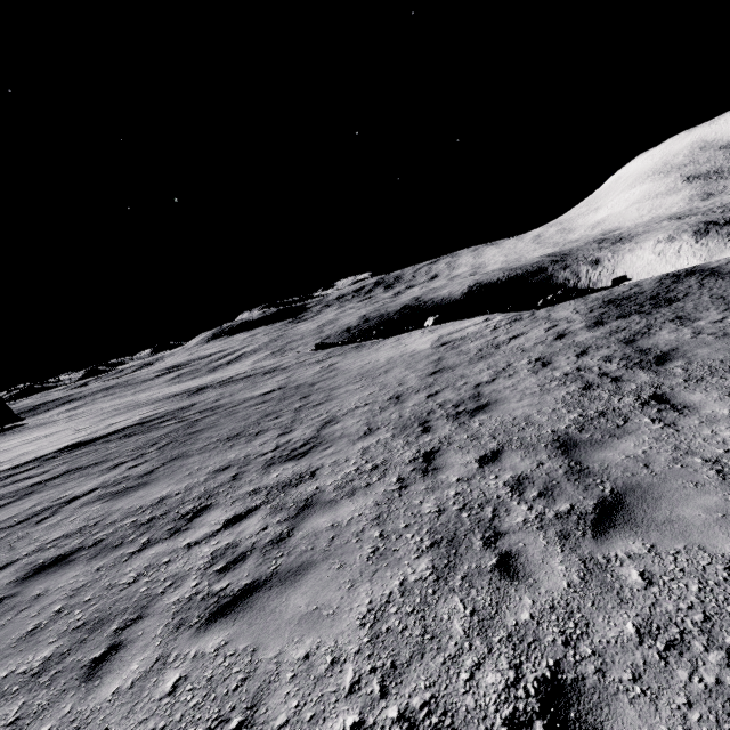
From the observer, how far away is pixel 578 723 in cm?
224

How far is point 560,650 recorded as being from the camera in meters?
2.69

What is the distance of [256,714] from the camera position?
2.74 m

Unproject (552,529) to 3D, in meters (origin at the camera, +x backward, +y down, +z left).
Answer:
(-3.95, 1.78, -2.03)

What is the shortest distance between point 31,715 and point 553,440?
268 inches

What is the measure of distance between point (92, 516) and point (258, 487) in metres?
3.42

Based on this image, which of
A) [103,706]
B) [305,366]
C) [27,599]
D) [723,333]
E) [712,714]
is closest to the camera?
[712,714]

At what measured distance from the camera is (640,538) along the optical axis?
355 centimetres

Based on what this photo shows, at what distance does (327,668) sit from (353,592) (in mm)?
789

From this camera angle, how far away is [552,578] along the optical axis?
3.33 meters

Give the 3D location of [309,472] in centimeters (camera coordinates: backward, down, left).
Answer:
(-695, 205, 105)

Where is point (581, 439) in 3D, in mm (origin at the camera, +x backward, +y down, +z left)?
(-5715, 1170, -3384)

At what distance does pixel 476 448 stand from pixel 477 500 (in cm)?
152

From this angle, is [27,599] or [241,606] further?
[27,599]

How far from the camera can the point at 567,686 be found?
8.04 feet

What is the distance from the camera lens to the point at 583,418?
6430 mm

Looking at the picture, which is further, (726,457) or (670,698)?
(726,457)

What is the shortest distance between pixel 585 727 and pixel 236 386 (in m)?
20.7

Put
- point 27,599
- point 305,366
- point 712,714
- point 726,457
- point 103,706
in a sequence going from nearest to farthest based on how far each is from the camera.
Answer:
point 712,714 < point 103,706 < point 726,457 < point 27,599 < point 305,366

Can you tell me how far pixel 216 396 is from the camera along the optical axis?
19047 millimetres

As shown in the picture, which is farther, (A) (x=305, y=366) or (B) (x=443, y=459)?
(A) (x=305, y=366)

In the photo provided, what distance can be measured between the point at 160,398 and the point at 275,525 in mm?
21761

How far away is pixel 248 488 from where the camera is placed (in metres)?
6.91
